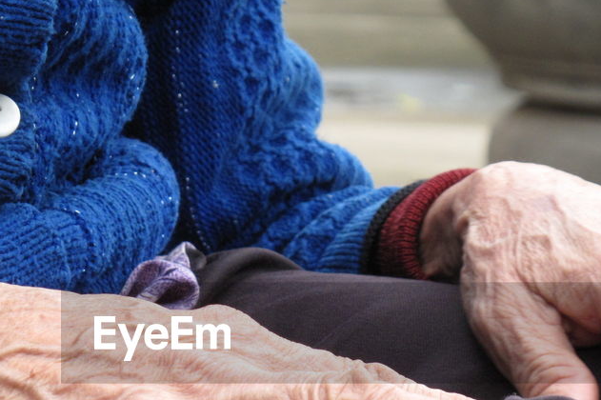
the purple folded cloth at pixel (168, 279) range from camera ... 677 millimeters
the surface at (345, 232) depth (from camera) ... 785 millimeters
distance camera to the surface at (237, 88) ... 748 millimeters
